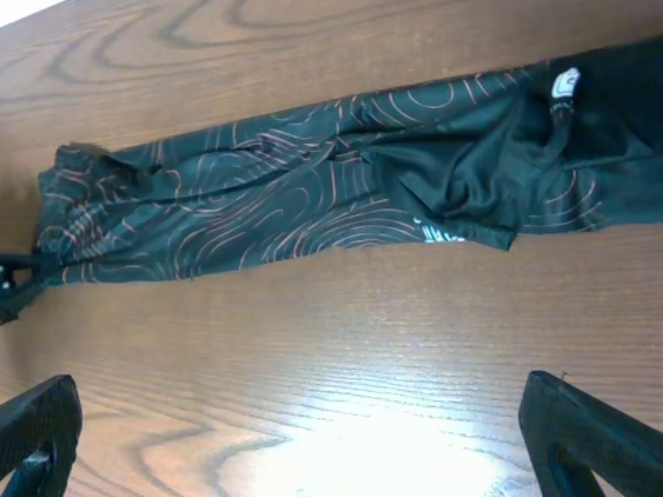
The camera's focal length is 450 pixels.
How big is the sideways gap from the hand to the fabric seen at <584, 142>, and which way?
18.4 centimetres right

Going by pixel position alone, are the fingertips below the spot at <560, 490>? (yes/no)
No

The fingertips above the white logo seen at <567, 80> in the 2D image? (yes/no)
No

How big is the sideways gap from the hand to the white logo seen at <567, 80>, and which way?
18.1 centimetres right

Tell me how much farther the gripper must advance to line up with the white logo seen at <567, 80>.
24.9 centimetres

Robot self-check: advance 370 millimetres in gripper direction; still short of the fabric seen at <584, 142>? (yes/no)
No

